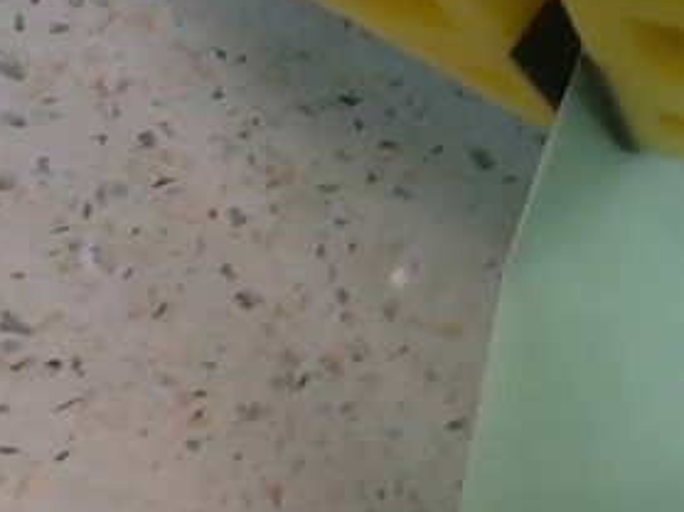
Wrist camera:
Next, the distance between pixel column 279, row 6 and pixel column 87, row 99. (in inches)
That's roughly 1.4 in.
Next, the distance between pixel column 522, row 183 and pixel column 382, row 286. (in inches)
That's roughly 1.3 in.
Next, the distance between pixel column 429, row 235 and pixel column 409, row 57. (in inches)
That's roughly 1.3 in.
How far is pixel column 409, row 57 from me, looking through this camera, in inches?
I'd estimate 6.3 in.
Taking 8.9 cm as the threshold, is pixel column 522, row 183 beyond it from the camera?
Yes
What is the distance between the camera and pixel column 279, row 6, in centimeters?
Pixel column 279, row 6 sits about 15.8 cm away.
